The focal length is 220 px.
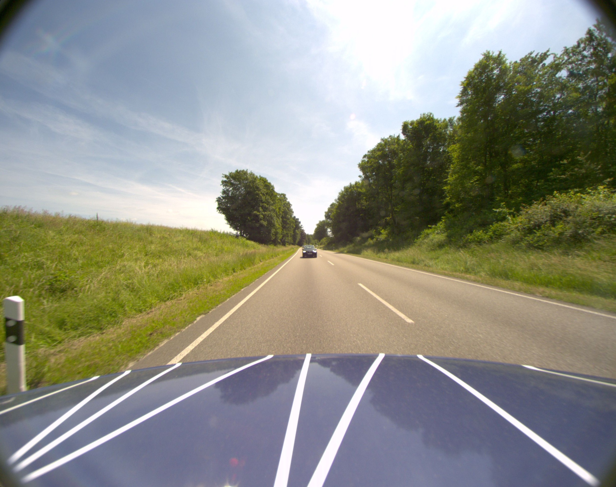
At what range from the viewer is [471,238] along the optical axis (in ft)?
51.3

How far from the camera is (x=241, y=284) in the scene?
9.35 m

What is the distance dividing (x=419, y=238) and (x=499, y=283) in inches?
708

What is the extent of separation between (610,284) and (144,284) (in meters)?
13.0

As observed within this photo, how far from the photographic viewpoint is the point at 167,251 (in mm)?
12086

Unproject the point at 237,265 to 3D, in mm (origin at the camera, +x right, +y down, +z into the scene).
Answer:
(-4351, 1211, 13105)

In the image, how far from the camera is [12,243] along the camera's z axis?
7.66 m

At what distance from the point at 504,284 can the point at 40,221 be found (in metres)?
20.9

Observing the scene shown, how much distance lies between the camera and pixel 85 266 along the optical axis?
725cm

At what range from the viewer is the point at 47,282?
18.4 feet

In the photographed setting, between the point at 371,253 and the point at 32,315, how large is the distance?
27.5 m

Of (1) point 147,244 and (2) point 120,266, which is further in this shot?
(1) point 147,244

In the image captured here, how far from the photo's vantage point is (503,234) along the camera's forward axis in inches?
556

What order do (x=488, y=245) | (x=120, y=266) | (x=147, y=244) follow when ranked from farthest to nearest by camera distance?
(x=488, y=245), (x=147, y=244), (x=120, y=266)

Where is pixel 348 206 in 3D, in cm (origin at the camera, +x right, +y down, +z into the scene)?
(1326, -1330, 7209)

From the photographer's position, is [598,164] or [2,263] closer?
[2,263]

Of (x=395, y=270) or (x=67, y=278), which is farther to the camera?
(x=395, y=270)

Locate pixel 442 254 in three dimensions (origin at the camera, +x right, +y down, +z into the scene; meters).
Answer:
(10.44, 0.67, 16.98)

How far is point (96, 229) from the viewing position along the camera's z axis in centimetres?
1223

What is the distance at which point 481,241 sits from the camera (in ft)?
48.5

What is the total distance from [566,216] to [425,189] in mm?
22959

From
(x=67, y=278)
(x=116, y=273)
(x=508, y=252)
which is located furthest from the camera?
(x=508, y=252)

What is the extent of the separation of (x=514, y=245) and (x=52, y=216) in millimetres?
26513
